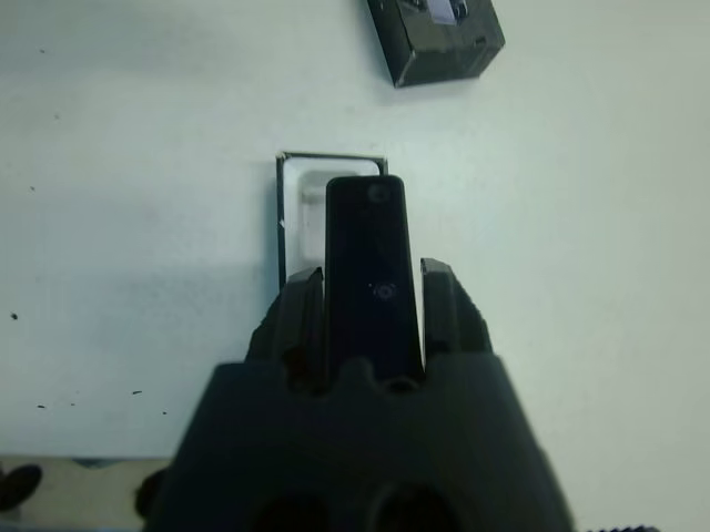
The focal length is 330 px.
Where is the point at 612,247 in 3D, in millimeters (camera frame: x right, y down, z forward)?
(156, -23, 207)

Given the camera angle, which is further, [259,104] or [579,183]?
[579,183]

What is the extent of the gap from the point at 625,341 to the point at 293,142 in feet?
0.749

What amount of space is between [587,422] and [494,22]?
0.228 metres

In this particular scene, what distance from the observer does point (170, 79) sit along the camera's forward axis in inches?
6.20

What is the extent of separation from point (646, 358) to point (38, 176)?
342mm

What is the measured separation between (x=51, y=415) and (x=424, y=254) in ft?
0.605

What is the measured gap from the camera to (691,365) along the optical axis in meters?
0.214

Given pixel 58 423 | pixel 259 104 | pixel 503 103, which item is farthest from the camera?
pixel 503 103

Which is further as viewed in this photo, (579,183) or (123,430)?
(579,183)

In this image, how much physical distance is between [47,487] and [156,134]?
0.523 feet

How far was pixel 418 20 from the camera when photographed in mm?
160

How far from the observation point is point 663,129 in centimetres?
22.8

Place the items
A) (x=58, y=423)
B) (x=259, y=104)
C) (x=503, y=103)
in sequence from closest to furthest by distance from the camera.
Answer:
(x=58, y=423) < (x=259, y=104) < (x=503, y=103)

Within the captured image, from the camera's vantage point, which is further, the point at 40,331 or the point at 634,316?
the point at 634,316

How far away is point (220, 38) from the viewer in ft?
0.540

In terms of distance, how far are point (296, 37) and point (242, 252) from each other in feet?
0.391

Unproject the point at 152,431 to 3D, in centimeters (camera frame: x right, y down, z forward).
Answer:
(-9.3, 6.4, 14.3)

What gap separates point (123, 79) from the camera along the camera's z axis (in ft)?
0.502

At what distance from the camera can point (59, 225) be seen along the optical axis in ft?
0.466

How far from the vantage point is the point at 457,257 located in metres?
0.183

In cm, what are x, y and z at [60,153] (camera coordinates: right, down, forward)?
(-13.7, -5.9, 14.4)

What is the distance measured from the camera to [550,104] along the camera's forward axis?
207 millimetres
